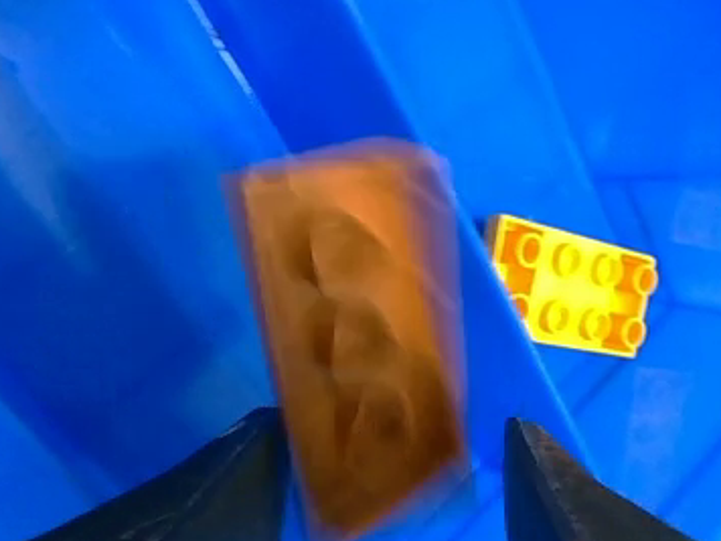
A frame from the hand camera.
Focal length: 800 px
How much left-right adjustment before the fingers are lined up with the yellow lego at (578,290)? Something like 5.0 centimeters to the right.
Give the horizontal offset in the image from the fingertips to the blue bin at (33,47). My estimate is 7.2 centimeters to the left.
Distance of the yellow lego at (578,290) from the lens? Depth: 22.8 centimeters.
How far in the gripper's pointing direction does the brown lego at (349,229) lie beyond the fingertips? Around 1.2 centimeters to go.
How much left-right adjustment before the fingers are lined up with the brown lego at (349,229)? Looks like 0.6 centimeters to the left.
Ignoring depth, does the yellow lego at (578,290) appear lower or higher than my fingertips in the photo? The yellow lego at (578,290) is higher in the photo.
